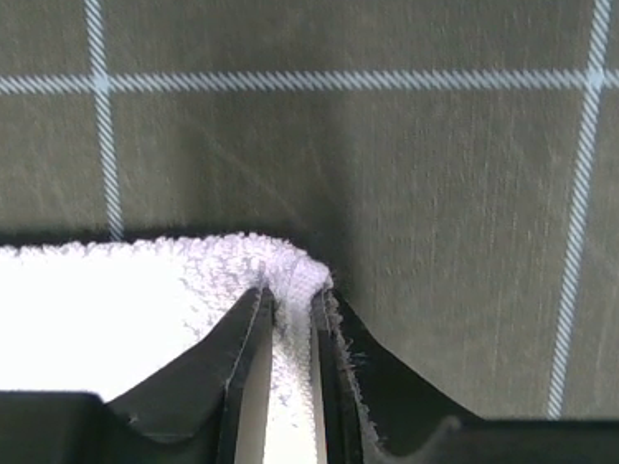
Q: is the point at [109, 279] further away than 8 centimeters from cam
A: yep
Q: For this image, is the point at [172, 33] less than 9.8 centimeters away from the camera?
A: nope
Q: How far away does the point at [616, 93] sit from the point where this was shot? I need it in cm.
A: The point at [616, 93] sits about 13.3 centimeters away.
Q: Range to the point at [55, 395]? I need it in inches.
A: That's 1.4 inches.
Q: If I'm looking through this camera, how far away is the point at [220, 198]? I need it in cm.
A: Approximately 14.6 centimeters.
